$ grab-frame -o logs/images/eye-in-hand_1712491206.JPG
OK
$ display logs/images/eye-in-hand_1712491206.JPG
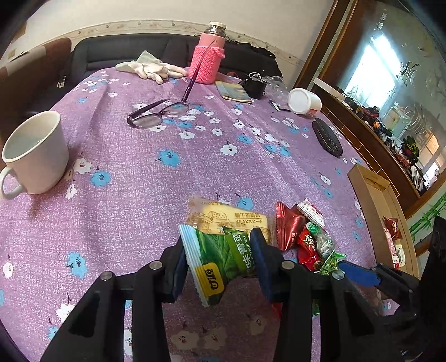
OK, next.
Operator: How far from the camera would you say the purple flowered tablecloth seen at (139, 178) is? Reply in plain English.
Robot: The camera is 17.1 centimeters from the purple flowered tablecloth seen at (139, 178).
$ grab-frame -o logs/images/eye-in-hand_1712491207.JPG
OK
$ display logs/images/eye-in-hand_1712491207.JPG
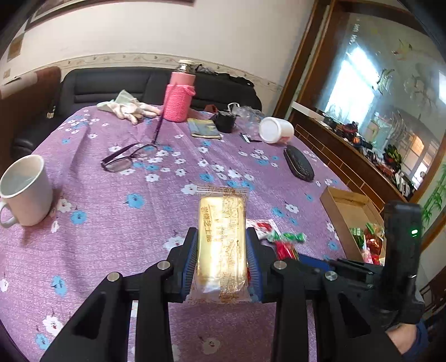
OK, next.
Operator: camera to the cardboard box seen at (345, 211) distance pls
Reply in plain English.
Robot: Depth: 35.1 centimeters.
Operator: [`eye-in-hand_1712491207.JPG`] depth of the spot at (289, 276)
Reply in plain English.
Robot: 6.8 centimeters.
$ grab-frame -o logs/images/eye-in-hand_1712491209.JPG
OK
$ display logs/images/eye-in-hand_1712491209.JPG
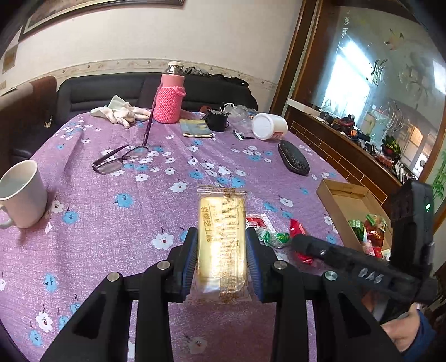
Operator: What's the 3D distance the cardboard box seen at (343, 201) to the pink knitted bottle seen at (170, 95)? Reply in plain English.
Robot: That's roughly 53.9 centimeters.
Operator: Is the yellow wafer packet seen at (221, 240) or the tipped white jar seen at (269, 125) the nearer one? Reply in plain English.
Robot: Going with the yellow wafer packet.
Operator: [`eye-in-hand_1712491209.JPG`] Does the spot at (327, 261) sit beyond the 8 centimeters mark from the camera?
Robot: Yes.
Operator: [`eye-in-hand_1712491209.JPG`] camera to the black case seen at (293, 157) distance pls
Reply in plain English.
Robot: 40.2 centimeters, roughly.
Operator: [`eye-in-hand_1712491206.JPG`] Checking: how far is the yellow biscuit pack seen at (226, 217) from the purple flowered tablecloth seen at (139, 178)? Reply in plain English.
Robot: About 10.1 centimeters apart.
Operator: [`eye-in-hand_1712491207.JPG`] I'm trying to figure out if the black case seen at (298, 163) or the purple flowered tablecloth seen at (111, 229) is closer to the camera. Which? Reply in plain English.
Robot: The purple flowered tablecloth is closer to the camera.
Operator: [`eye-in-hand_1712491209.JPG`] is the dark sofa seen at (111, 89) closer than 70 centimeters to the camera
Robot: No.
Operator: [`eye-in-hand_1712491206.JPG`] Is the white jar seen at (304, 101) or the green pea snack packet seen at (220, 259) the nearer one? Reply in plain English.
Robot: That's the green pea snack packet.
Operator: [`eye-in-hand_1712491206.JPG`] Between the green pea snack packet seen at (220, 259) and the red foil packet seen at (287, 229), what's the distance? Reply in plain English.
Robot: They're about 9.1 centimeters apart.
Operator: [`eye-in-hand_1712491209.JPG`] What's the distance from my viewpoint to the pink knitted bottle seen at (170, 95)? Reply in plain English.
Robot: About 41.4 centimeters from the camera.
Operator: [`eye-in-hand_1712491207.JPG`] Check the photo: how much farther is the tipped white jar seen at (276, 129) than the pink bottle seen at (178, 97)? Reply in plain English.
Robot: Approximately 7.2 centimeters.
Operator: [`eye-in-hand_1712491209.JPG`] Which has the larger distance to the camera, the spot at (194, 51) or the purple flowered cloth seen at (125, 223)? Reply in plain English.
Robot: The spot at (194, 51).
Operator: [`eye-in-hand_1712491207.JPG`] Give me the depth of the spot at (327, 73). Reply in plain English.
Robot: Depth: 110.4 centimeters.
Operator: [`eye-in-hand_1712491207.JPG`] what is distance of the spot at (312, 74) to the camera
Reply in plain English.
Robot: That's 111.5 centimeters.
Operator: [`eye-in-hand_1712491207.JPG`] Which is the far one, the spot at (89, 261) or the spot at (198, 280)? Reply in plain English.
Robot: That's the spot at (89, 261).
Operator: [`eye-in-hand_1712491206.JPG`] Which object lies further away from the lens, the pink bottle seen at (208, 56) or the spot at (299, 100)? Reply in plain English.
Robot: My answer is the spot at (299, 100).
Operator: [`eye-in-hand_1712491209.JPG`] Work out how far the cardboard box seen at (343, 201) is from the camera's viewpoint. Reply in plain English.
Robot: It's roughly 35.3 centimeters from the lens.
